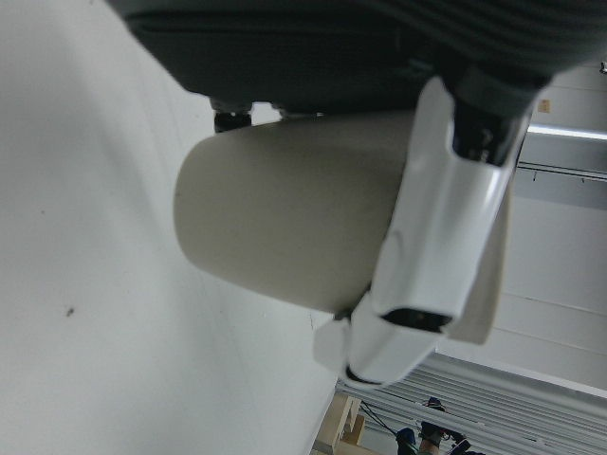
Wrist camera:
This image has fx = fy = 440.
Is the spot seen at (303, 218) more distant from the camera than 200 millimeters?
No
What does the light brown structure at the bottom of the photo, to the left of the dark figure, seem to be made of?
It seems to be made of wood.
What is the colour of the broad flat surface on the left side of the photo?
White or pale grey
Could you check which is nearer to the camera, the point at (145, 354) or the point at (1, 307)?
The point at (1, 307)
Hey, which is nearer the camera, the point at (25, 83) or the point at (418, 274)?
The point at (418, 274)
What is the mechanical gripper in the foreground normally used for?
Grasping and holding objects
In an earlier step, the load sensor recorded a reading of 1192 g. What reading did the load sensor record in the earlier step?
1192 g
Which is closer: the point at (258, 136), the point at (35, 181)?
The point at (258, 136)
